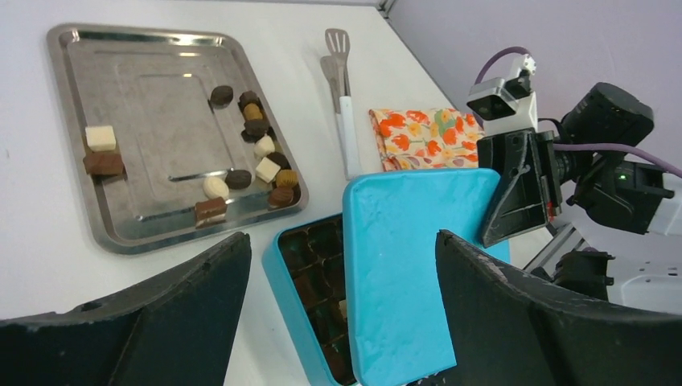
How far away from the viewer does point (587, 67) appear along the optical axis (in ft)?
2.227

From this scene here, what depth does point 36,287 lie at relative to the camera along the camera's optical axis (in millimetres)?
323

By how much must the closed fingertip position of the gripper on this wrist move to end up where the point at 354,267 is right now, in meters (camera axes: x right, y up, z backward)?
(0.008, -0.042, -0.138)

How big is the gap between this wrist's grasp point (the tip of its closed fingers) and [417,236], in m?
0.176

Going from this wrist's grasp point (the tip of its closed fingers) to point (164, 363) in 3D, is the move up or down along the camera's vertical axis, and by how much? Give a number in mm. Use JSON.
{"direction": "down", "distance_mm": 19}

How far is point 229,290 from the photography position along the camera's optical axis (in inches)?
4.73

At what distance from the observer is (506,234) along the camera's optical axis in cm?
34.9

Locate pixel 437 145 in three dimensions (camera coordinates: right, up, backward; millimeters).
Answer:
(181, 96, -688)

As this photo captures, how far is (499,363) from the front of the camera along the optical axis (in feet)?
0.285

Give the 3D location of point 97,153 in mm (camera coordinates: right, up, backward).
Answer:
(-282, 46, -390)

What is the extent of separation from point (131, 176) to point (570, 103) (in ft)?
2.636

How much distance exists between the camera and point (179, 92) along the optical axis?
1.644ft

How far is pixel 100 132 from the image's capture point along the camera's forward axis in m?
0.405

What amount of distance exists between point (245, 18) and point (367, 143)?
330 mm

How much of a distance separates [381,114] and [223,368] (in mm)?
597

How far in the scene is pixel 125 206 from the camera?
1.288 ft

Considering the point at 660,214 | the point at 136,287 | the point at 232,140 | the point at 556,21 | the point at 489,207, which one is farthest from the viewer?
the point at 556,21

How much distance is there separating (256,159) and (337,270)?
20.0cm

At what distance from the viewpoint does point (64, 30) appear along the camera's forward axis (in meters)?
0.459

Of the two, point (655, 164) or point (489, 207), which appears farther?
point (655, 164)

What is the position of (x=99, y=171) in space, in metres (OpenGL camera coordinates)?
(-0.276, 0.025, -0.385)

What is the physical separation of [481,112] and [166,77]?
437 millimetres

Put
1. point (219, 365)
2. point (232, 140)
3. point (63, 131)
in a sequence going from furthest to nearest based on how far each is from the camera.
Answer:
1. point (232, 140)
2. point (63, 131)
3. point (219, 365)

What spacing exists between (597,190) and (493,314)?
0.392m

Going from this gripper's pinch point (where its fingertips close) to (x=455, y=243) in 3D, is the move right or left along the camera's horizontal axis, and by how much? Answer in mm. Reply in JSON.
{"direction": "right", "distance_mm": 41}

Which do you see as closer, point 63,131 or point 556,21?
point 63,131

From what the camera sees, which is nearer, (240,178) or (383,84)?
(240,178)
